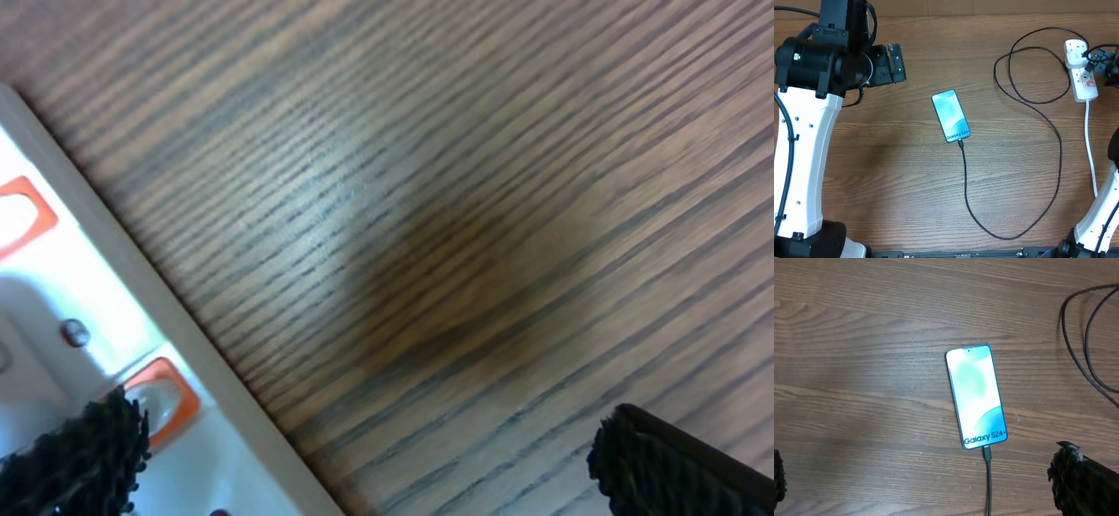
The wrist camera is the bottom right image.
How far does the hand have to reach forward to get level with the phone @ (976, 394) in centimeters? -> 29
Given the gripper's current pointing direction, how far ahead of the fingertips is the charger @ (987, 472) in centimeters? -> 23
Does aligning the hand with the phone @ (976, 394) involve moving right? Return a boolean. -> true
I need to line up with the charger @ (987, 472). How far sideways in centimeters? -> right by 12
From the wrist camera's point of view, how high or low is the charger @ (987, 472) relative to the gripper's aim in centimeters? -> down by 26
